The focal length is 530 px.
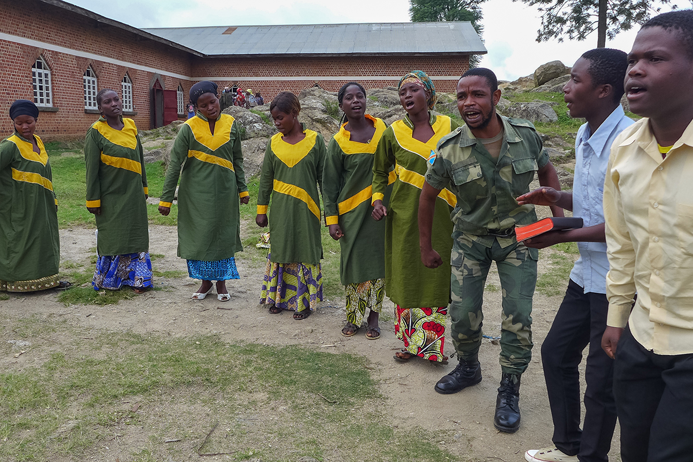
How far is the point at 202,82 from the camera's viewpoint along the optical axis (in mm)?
5336

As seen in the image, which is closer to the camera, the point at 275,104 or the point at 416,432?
the point at 416,432

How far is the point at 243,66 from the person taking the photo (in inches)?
1016

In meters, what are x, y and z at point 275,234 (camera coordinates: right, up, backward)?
(-0.67, -0.04, -5.00)

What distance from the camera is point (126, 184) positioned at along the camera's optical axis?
18.3 feet

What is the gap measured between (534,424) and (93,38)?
20.6 m

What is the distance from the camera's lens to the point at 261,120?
1316cm

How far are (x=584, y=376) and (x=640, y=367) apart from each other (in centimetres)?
236

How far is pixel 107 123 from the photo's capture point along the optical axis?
5.43 meters

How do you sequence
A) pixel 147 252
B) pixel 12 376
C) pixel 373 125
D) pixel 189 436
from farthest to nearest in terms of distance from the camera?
1. pixel 147 252
2. pixel 373 125
3. pixel 12 376
4. pixel 189 436

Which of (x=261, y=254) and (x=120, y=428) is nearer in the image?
(x=120, y=428)

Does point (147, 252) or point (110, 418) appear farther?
point (147, 252)

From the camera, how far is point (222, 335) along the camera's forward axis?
4520mm

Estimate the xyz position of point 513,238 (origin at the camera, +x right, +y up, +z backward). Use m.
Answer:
(0.97, -0.04, -3.08)

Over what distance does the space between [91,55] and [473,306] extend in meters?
19.8

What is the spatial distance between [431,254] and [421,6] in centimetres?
4282

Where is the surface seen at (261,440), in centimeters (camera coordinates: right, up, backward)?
(-47, -114, -291)

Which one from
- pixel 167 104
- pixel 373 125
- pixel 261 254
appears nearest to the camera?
pixel 373 125

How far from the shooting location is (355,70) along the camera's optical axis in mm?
25094

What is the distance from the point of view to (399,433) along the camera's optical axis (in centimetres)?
300

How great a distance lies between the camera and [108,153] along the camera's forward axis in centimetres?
540

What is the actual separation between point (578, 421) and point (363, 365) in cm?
165

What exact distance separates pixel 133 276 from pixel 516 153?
4276 millimetres
